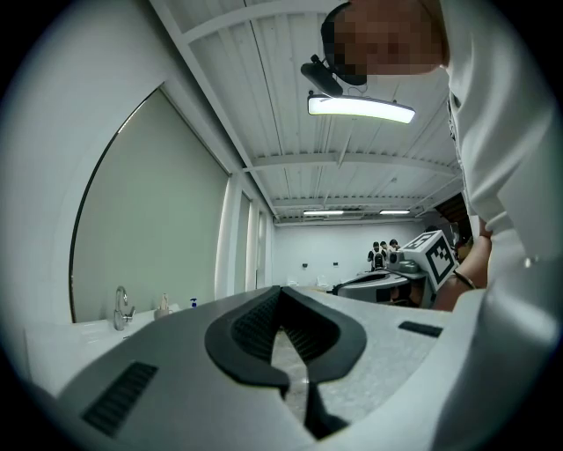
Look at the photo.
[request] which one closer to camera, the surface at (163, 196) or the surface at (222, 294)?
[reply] I'd say the surface at (163, 196).
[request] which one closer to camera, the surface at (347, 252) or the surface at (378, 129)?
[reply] I'd say the surface at (378, 129).
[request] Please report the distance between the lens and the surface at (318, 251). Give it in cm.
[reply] The depth is 437 cm.
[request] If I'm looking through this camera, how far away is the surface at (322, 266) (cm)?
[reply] Roughly 423 cm.
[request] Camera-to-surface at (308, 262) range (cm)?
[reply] About 433 cm.
